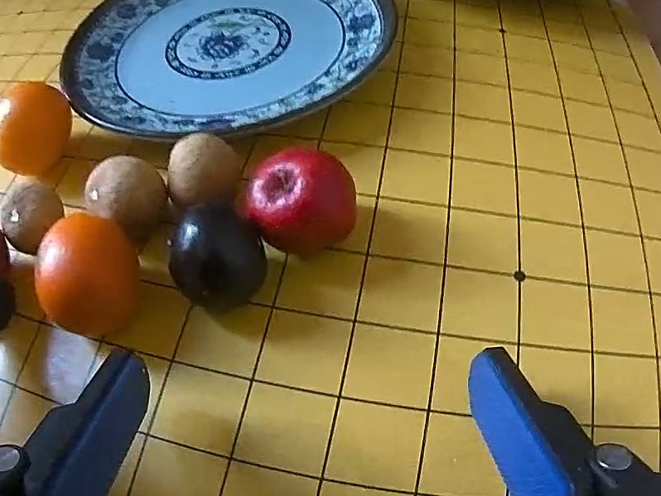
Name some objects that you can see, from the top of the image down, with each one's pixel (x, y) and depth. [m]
1. brown round fruit: [203, 168], 0.150 m
2. brown round fruit: [125, 190], 0.143 m
3. orange fruit: [87, 271], 0.123 m

